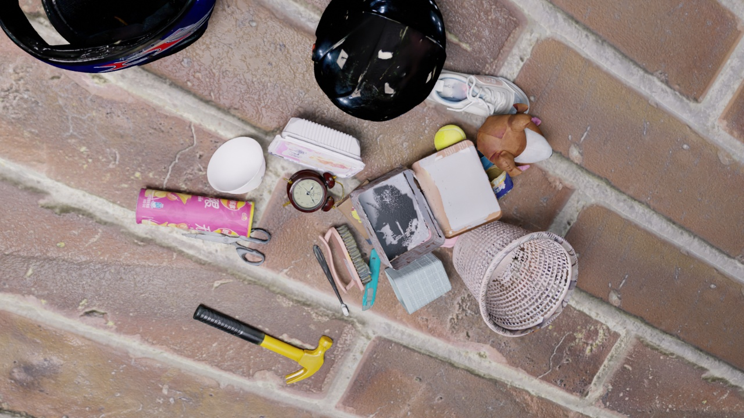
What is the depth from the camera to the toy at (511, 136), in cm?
106.6
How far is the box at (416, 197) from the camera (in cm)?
107.3
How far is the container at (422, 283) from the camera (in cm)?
115.6
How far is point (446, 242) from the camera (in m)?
1.145
